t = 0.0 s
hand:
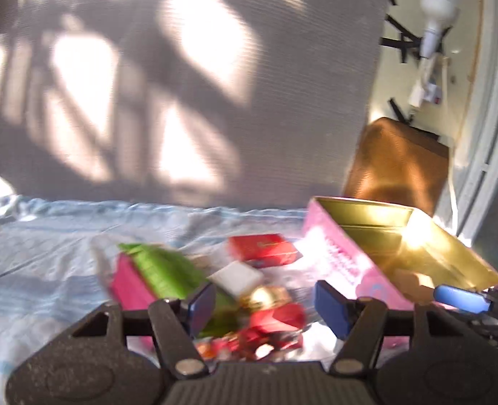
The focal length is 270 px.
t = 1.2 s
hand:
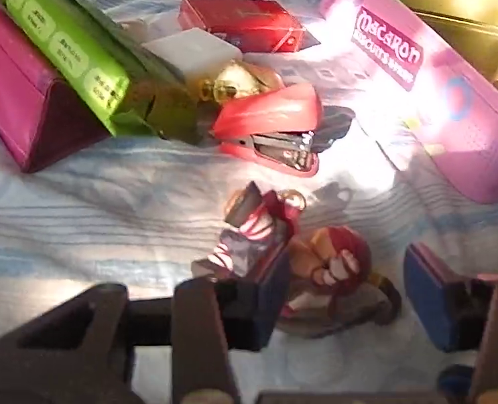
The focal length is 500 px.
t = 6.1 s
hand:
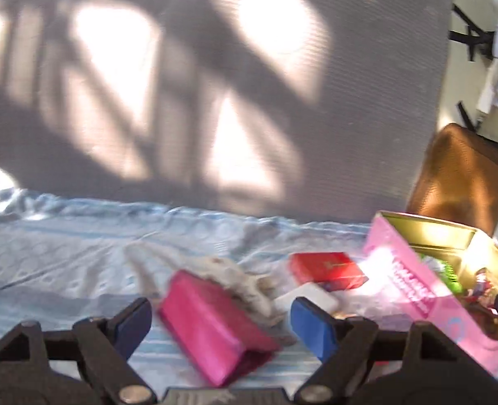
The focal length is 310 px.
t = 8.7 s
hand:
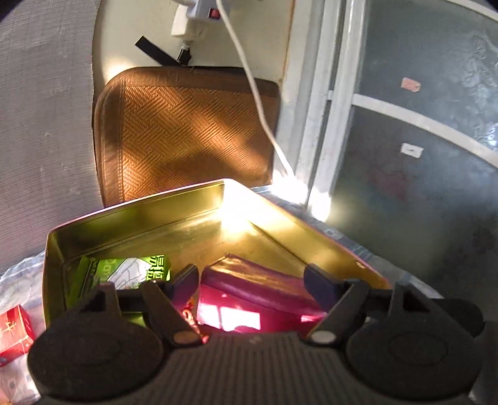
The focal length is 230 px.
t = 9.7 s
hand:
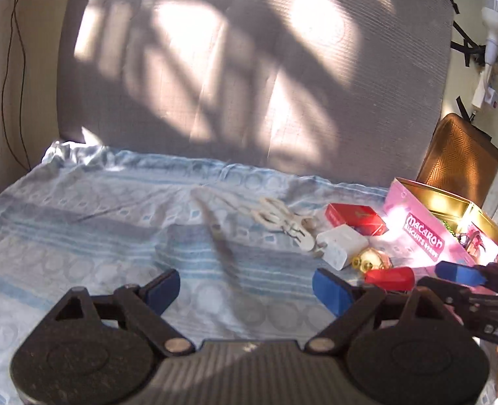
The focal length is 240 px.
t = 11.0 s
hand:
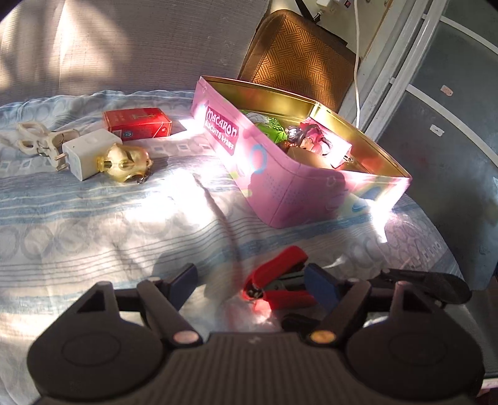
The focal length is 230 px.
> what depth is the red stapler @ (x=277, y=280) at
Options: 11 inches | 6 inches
6 inches
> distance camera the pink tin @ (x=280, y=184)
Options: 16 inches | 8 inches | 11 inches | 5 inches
8 inches
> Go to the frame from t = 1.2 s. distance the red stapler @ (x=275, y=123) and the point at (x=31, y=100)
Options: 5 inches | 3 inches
5 inches
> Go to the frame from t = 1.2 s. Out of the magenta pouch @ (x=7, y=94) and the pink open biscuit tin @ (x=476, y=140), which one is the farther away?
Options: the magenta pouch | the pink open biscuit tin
the pink open biscuit tin
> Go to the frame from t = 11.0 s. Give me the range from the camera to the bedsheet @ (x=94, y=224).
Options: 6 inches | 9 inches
6 inches
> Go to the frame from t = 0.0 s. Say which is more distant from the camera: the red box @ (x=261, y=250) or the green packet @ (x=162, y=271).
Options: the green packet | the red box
the red box
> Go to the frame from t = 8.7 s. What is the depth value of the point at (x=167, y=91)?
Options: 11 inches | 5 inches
11 inches
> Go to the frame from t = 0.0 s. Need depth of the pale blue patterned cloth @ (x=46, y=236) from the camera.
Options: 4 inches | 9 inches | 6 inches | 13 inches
13 inches
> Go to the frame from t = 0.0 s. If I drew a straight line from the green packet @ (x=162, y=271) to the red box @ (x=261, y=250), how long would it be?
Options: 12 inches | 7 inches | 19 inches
7 inches
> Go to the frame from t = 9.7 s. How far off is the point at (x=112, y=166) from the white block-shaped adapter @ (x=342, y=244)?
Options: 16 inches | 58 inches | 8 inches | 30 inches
16 inches
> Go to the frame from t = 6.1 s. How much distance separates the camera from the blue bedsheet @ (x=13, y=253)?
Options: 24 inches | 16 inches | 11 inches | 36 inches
11 inches
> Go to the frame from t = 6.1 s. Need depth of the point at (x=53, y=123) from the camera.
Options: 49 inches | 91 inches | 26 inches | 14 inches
14 inches
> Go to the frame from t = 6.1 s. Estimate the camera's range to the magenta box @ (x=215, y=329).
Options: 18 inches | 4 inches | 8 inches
8 inches
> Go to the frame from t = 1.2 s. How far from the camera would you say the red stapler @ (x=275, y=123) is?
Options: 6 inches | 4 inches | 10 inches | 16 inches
10 inches
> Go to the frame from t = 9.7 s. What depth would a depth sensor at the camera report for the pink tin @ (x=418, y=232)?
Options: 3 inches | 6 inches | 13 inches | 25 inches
13 inches
